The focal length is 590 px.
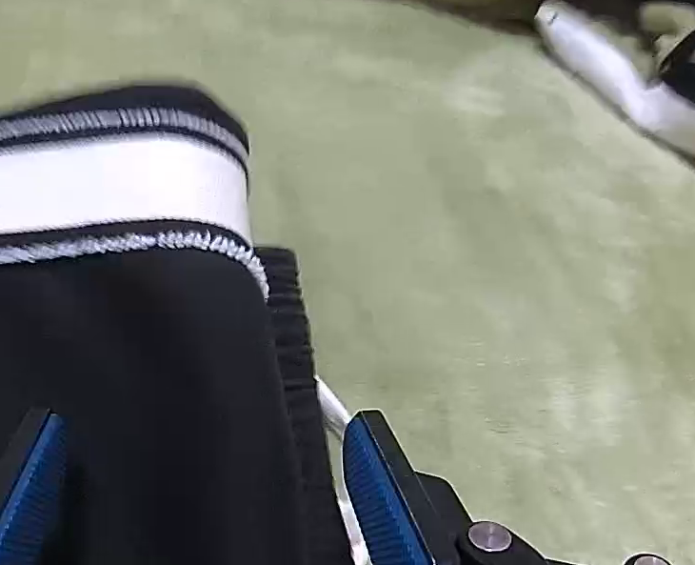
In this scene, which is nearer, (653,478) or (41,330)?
(41,330)

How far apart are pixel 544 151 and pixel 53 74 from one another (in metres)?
0.325

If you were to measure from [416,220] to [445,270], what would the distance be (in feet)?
0.110

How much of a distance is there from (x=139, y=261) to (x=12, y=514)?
9.2 cm

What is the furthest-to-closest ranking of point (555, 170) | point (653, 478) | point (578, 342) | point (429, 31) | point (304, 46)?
point (429, 31), point (304, 46), point (555, 170), point (578, 342), point (653, 478)

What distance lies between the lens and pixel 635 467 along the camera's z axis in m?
0.225

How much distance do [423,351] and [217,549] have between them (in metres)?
0.140

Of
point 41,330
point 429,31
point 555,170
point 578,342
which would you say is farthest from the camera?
point 429,31

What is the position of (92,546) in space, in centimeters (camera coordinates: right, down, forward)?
(-5.4, 6.0, 11.3)

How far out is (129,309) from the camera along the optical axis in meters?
0.148

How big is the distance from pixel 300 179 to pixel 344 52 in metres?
0.157

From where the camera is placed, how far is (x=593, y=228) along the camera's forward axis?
32.8 cm

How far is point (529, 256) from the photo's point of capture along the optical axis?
0.977 feet

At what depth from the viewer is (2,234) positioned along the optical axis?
155mm

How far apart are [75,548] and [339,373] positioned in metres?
0.130

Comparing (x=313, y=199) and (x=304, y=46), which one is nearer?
(x=313, y=199)

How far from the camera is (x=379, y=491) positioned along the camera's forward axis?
0.100 metres

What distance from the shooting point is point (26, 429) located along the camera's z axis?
100 millimetres

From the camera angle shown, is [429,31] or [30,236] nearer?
[30,236]

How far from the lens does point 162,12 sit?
0.403 meters

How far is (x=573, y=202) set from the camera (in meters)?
0.340

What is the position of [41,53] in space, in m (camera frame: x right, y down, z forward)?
(-0.202, -0.159, 0.339)

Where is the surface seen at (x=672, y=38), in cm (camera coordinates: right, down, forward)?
(28.4, -19.3, 40.7)
